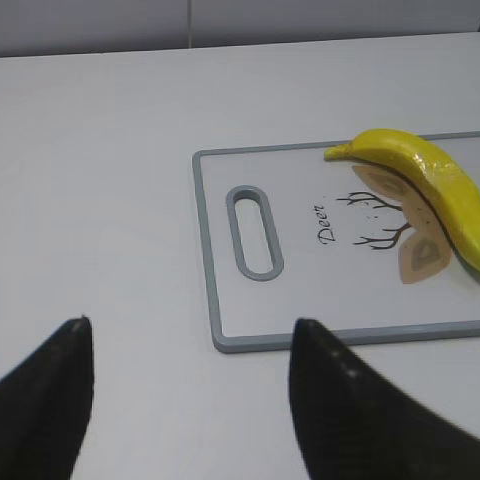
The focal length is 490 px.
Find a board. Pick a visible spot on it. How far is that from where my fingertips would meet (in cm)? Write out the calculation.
Where the fingertips would meet: at (190, 358), depth ≈ 12.0 cm
Board: at (364, 262), depth ≈ 41.2 cm
Forward = object depth - fingertip depth = 41.2 - 12.0 = 29.2 cm
Right of the fingertips ≈ 15.1 cm
Down from the fingertips ≈ -0.2 cm
Straight-line distance = sqrt(forward^2 + right^2 + down^2) = sqrt(29.2^2 + 15.1^2 + (-0.2)^2) = 32.9 cm
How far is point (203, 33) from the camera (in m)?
0.667
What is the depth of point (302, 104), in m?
0.570
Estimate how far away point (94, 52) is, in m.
0.685
